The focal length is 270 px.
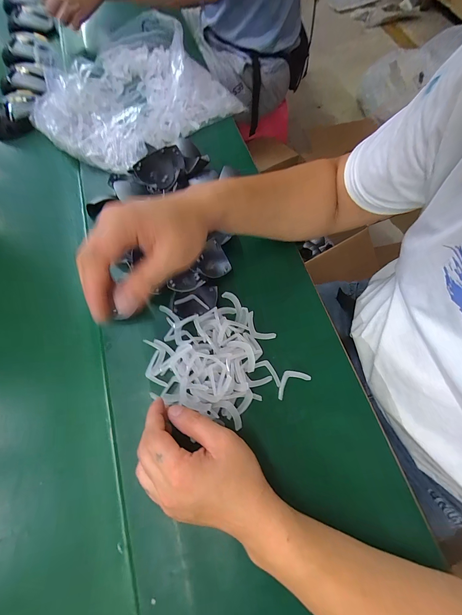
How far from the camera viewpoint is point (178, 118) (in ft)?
1.63

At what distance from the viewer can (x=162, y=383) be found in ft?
1.07

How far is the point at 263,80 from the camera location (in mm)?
780

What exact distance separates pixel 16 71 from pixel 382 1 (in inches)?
85.54

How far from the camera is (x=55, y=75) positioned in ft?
1.40

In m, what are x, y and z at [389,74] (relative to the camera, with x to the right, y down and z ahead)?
(0.694, -1.021, 1.217)

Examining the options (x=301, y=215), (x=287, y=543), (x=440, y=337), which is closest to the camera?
(x=287, y=543)

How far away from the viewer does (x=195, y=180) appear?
426 millimetres

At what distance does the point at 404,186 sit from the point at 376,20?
217.7 centimetres

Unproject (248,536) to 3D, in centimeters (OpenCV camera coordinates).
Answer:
(1.5, 20.2, 23.2)

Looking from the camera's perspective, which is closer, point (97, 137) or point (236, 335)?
point (236, 335)

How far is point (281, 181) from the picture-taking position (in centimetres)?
32.7

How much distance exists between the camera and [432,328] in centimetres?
29.7

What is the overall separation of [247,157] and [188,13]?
16.18 inches

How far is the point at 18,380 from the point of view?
0.69 m

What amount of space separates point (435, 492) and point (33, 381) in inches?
35.23

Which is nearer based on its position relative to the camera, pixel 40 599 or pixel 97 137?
pixel 97 137

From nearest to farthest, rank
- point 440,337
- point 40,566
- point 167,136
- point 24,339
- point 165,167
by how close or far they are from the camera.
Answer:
point 440,337 → point 165,167 → point 167,136 → point 40,566 → point 24,339

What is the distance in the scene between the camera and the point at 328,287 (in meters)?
0.55

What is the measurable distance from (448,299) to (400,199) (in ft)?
0.39

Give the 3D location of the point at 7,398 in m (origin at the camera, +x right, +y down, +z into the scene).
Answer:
(-0.578, 0.237, 0.675)

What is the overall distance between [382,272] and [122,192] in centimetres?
44.7

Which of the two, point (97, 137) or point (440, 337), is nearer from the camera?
point (440, 337)
